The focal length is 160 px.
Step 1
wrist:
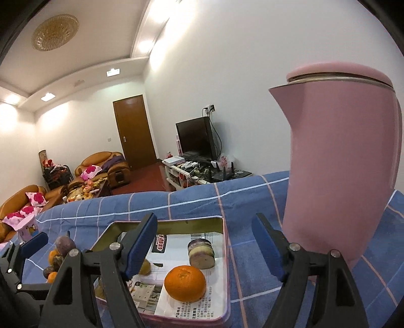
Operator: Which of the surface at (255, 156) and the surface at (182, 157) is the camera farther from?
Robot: The surface at (182, 157) sits farther back.
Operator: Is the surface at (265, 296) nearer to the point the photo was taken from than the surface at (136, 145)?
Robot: yep
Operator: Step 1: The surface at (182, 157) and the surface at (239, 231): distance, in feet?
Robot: Roughly 6.7 ft in a straight line.
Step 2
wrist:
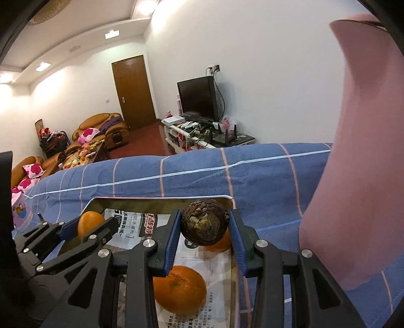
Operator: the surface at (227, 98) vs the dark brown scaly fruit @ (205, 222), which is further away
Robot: It would be the surface at (227, 98).
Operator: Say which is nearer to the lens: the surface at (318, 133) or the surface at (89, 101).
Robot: Going with the surface at (318, 133).
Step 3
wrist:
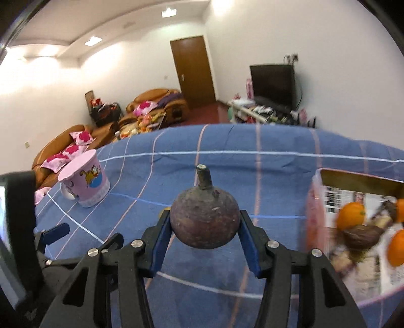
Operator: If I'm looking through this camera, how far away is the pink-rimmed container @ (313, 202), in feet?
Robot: It's 0.4 ft away.
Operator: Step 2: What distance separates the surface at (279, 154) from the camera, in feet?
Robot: Close to 0.6 ft.
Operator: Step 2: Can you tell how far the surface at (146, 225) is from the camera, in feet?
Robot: Somewhere near 0.6 ft.
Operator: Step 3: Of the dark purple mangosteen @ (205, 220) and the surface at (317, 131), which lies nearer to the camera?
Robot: The dark purple mangosteen @ (205, 220), by the look of it.
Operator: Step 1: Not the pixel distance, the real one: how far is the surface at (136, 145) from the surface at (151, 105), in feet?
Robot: Roughly 4.0 ft.
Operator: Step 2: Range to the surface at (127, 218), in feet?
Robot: Somewhere near 0.6 ft.
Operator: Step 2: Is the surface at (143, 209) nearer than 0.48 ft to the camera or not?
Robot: nope
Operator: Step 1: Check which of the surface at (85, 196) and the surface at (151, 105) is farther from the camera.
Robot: The farther one is the surface at (151, 105).
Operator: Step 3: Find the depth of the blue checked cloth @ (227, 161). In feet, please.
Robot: 0.7 ft, roughly.
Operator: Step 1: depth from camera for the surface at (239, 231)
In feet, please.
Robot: Depth: 0.8 ft.
